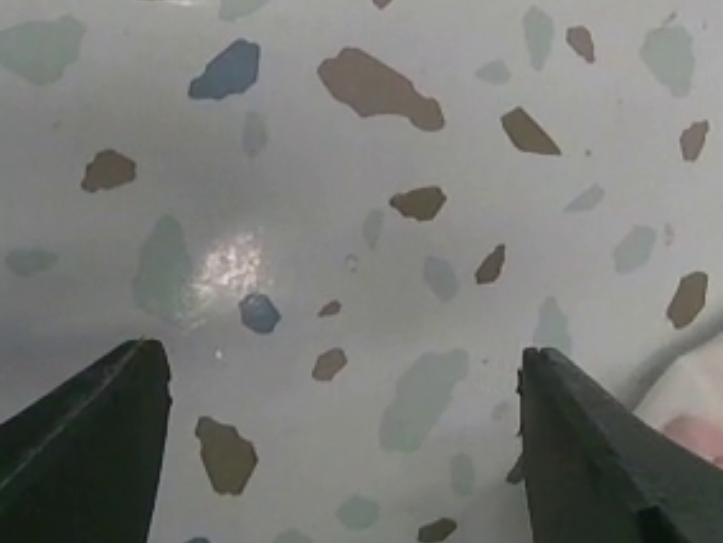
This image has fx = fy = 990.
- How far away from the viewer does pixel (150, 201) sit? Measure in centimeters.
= 18.8
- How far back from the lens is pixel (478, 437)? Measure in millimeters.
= 237
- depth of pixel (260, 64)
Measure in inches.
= 7.5
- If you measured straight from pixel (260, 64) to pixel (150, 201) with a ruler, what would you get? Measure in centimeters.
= 3.4
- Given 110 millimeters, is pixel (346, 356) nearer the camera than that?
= Nope
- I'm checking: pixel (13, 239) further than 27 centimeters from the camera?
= Nope
